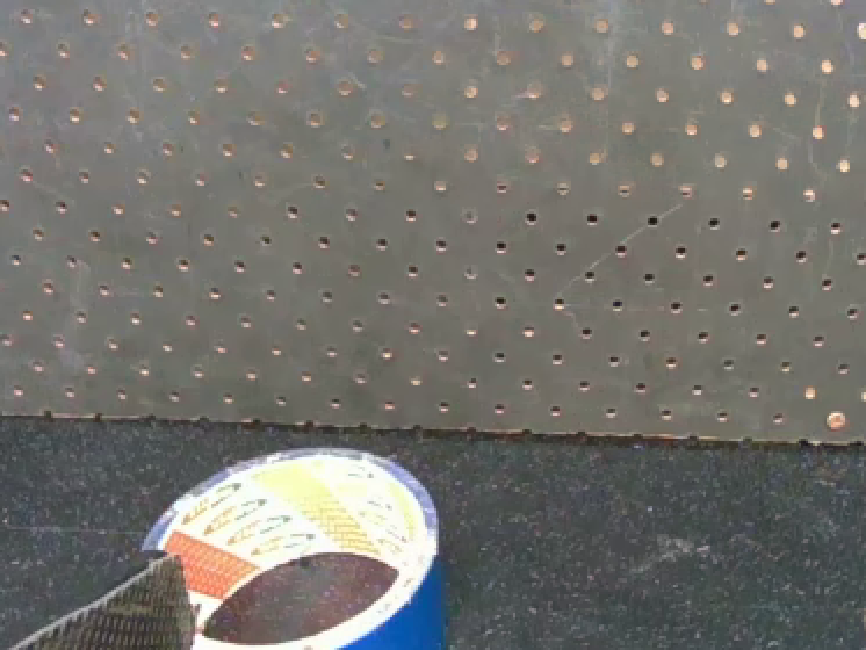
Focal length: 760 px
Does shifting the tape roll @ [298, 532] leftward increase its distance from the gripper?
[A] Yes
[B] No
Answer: [A] Yes
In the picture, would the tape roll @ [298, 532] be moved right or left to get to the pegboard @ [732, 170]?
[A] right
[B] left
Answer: [A] right
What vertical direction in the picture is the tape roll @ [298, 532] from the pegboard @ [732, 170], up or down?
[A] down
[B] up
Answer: [A] down
